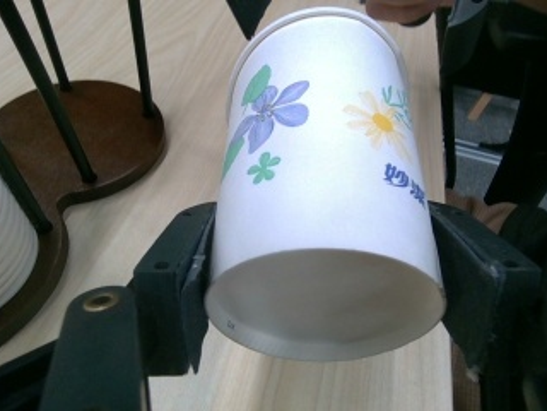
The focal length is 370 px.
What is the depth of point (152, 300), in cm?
6.6
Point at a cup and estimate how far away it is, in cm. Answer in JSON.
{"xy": [323, 197], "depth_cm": 6.6}
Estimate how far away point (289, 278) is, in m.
0.069
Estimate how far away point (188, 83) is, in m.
0.298
